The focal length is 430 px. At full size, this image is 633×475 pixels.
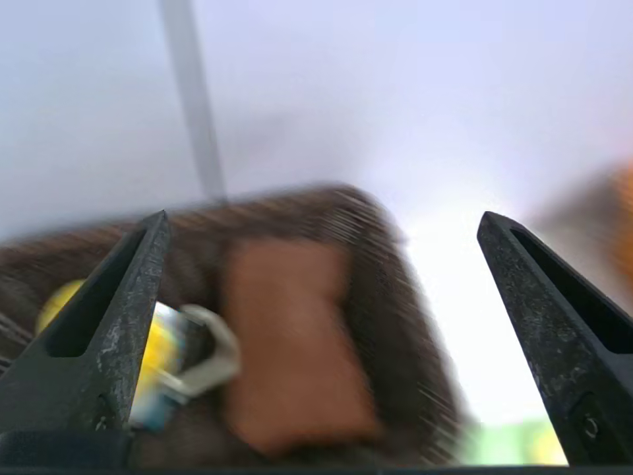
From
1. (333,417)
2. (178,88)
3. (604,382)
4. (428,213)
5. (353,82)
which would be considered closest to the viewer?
(604,382)

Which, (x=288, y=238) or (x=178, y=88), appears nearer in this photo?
(x=178, y=88)

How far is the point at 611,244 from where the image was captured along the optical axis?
0.443 meters

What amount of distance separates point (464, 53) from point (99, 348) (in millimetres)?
261

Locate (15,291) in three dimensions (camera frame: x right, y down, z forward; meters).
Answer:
(-0.217, 0.039, 0.290)

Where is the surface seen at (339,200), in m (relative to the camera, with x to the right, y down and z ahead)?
(0.016, -0.027, 0.311)

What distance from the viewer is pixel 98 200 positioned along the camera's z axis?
279 mm

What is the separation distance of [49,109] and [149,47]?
0.223 ft

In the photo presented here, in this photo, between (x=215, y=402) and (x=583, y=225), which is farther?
(x=583, y=225)

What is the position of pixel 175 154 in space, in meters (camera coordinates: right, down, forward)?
(-0.091, -0.053, 0.266)

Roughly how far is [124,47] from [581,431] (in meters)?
0.233

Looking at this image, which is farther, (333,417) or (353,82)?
(333,417)

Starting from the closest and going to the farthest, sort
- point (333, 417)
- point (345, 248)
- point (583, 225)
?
point (333, 417), point (345, 248), point (583, 225)

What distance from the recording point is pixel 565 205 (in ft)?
1.462

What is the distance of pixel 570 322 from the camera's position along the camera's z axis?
84mm

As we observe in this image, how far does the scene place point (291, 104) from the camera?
0.258 meters

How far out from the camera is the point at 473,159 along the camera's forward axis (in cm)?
34.6

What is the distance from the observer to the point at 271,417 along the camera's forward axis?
0.969 feet

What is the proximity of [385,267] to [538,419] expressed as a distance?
18.0 centimetres

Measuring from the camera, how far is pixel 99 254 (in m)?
0.289

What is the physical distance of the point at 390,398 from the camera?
27.8 centimetres

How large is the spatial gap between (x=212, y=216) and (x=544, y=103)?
0.250m

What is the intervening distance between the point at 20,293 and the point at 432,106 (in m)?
0.319
